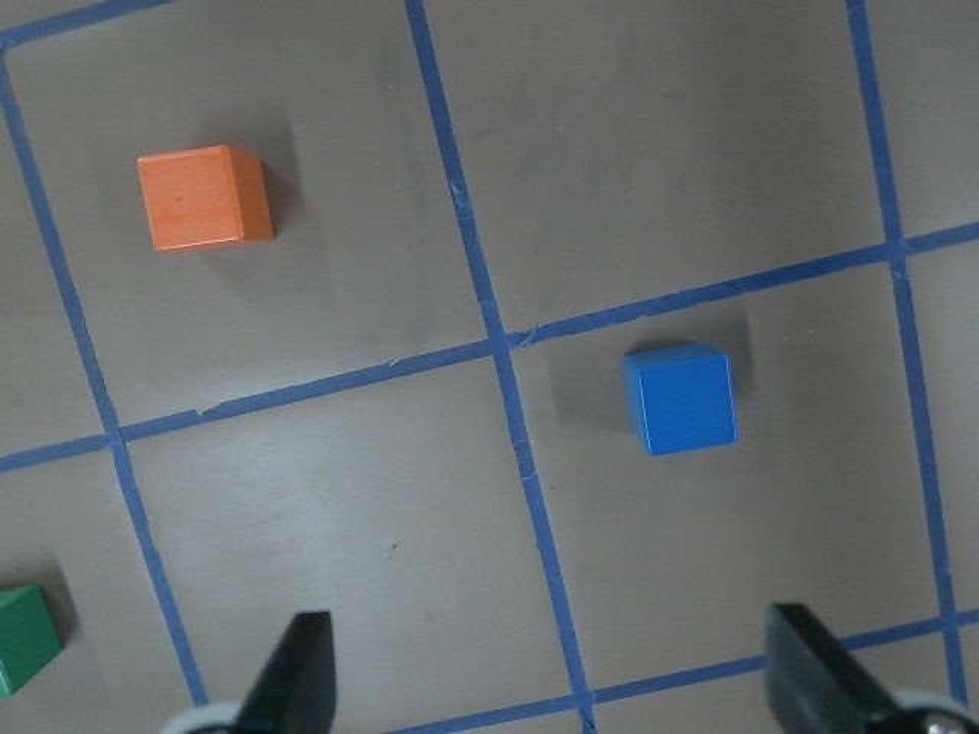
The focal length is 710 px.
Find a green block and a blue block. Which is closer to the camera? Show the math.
Green block: at (28, 638), depth ≈ 44.0 cm
Blue block: at (678, 386), depth ≈ 37.7 cm
Compare the depths: 37.7 < 44.0
Answer: blue block
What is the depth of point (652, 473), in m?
0.437
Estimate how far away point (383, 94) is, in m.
0.404
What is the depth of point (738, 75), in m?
0.398
